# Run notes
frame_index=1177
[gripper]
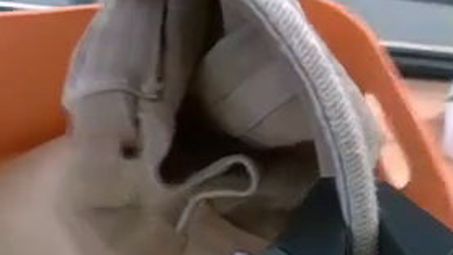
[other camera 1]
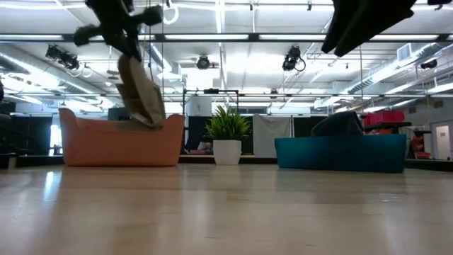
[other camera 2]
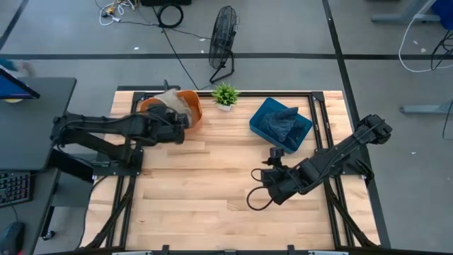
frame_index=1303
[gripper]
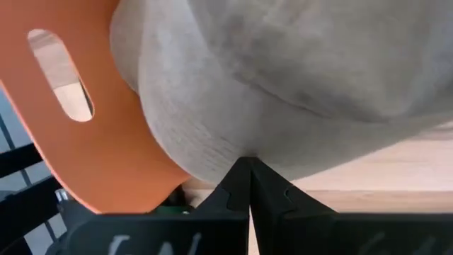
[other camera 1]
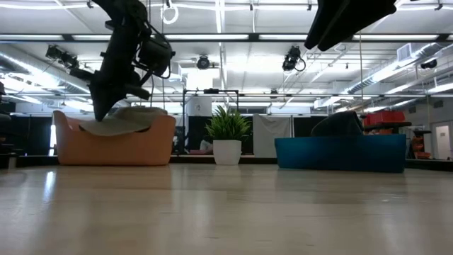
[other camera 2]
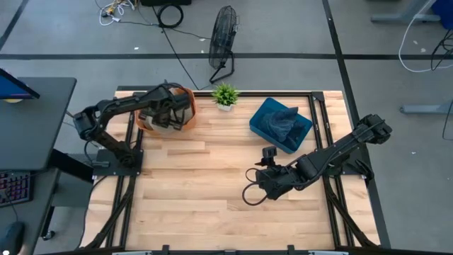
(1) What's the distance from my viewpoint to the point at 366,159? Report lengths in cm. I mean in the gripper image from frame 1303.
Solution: 19.2
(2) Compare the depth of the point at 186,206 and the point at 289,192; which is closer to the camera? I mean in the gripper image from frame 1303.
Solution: point at 289,192
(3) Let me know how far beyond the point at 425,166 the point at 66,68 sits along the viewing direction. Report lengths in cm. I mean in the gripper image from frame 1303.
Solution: 7.9
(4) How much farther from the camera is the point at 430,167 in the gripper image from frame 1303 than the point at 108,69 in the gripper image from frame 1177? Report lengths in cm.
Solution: 4.9
